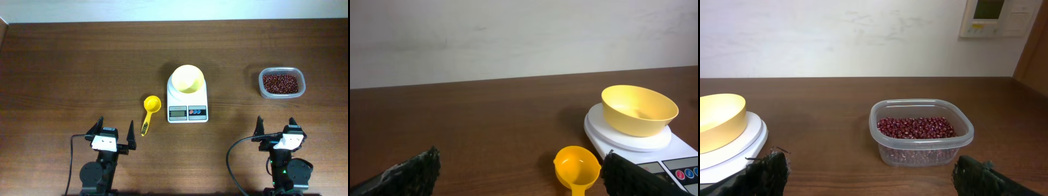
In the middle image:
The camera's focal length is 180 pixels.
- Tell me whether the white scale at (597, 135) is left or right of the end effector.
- Right
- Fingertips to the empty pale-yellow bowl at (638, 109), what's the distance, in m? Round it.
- Around 0.35 metres
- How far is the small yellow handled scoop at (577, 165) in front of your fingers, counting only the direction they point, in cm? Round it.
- Around 12 centimetres
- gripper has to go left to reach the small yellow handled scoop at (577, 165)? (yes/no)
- No
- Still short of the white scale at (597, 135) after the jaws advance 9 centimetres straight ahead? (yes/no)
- Yes
